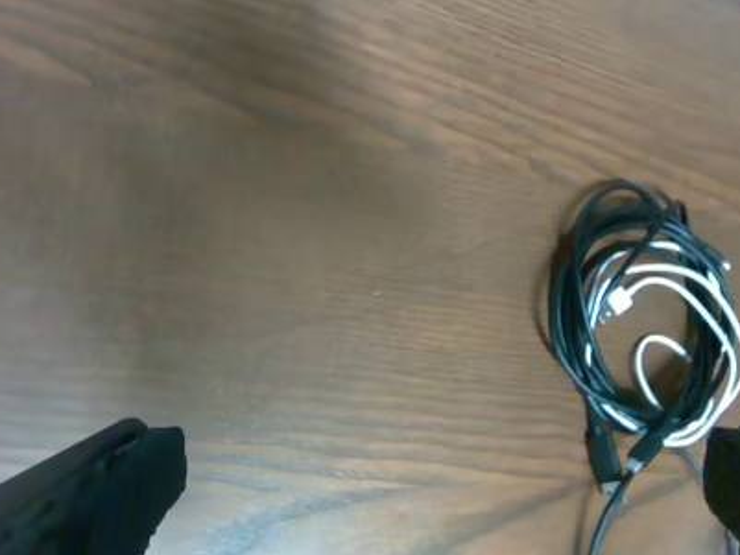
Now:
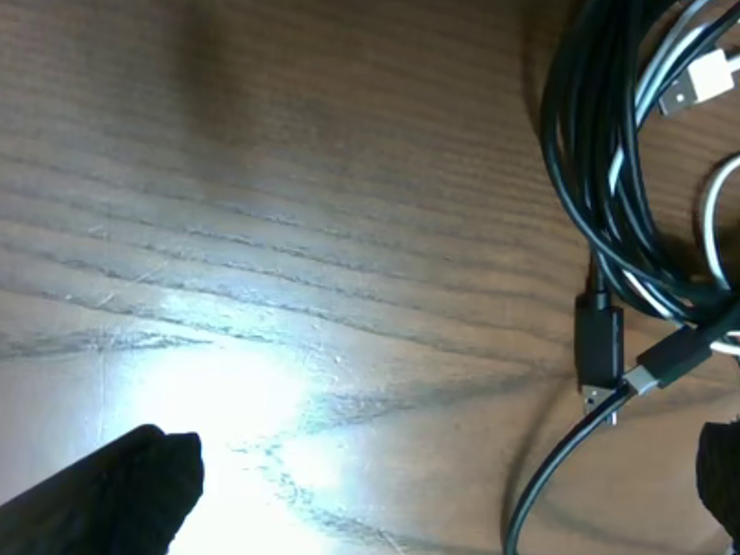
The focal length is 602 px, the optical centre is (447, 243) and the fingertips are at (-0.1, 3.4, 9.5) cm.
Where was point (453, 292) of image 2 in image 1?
[521, 439]
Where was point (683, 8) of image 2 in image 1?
[597, 271]
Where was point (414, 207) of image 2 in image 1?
[494, 394]
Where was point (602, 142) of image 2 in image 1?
[577, 339]
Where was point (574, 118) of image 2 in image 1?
[562, 332]
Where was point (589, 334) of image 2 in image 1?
[596, 451]
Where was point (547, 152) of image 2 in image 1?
[553, 351]
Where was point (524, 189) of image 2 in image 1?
[546, 376]
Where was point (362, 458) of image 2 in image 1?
out of view
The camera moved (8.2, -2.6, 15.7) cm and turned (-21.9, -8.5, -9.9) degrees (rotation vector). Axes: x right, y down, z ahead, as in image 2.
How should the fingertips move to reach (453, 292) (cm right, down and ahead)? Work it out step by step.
Match in image 1: (521, 439)
Lens distortion: small
Corrected for the turn = (521, 439) rotated by (21.9, 8.5, 9.9) degrees = (594, 222)
Parallax in x = 594 - 453 = 141 px
Pixels from centre = 594 - 447 = 147 px
Depth = (focal length * move right - pixels from centre * move ahead) / parallax = (602 * 8.2 - 147 * 15.7) / 141 = (4936.4 - 2307.9) / 141 = 2628.5 / 141 = 18.6 cm
Right of the camera = (x - centre x) * depth / focal length = (453 - 447) * 18.6 / 602 = 0.2 cm
Down from the camera = (y - centre y) * depth / focal length = (292 - 243) * 18.6 / 602 = 1.5 cm
Offset = (right, down, depth) - fingertips = (0.2, 1.5, 18.6) - (-0.1, 3.4, 9.5) = (0.3, -1.9, 9.1) cm
If I closed now, would that point be between the fingertips? no
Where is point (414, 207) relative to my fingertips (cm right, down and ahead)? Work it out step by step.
Match in image 1: (494, 394)
Lens distortion: small
Corrected for the turn = (494, 394) rotated by (21.9, 8.5, 9.9) degrees = (577, 175)
Parallax in x = 577 - 414 = 163 px
Pixels from centre = 577 - 447 = 130 px
Depth = (focal length * move right - pixels from centre * move ahead) / parallax = (602 * 8.2 - 130 * 15.7) / 163 = (4936.4 - 2041) / 163 = 2895.4 / 163 = 17.8 cm
Right of the camera = (x - centre x) * depth / focal length = (414 - 447) * 17.8 / 602 = -1.0 cm
Down from the camera = (y - centre y) * depth / focal length = (207 - 243) * 17.8 / 602 = -1.1 cm
Offset = (right, down, depth) - fingertips = (-1.0, -1.1, 17.8) - (-0.1, 3.4, 9.5) = (-0.9, -4.5, 8.3) cm
If I closed now, would that point be between the fingertips? no
